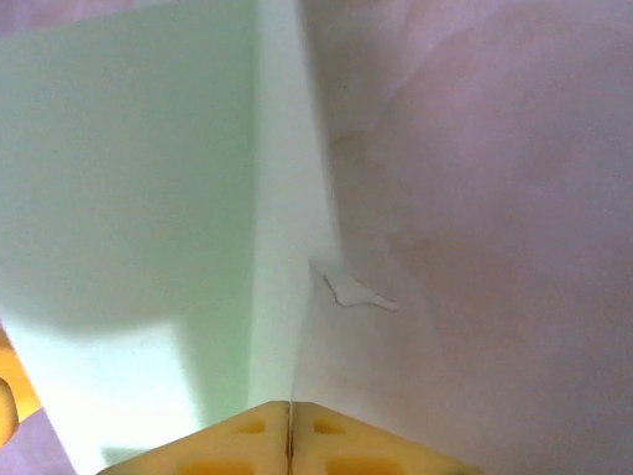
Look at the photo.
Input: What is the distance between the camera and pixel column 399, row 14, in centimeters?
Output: 8.4
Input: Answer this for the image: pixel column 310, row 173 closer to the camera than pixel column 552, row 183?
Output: nope
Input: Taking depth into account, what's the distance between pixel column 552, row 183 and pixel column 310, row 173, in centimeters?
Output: 4.4
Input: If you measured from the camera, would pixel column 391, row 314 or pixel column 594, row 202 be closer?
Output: pixel column 594, row 202
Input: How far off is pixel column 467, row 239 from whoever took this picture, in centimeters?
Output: 8.2
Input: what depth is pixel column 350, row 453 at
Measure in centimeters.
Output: 7.1
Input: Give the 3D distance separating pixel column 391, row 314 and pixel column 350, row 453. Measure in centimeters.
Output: 2.9
